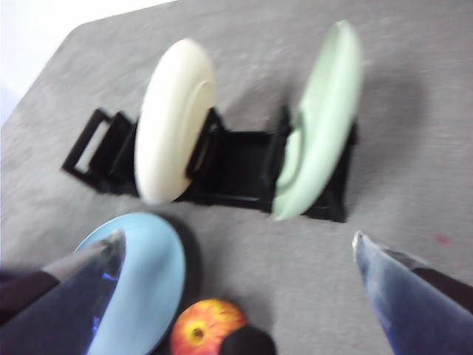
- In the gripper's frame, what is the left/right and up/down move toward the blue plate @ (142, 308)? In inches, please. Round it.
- 5 in to the left, 9 in down
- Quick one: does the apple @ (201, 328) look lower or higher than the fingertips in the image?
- lower
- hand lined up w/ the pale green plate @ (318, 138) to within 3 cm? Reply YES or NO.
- NO
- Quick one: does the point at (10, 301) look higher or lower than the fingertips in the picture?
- lower
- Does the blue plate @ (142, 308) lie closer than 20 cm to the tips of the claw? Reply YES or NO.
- NO
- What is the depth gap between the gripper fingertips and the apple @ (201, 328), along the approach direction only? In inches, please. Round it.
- 5 in
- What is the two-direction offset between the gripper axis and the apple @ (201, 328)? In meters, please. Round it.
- 0.04 m to the left, 0.17 m down
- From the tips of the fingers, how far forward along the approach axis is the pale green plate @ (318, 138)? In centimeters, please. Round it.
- 12 cm
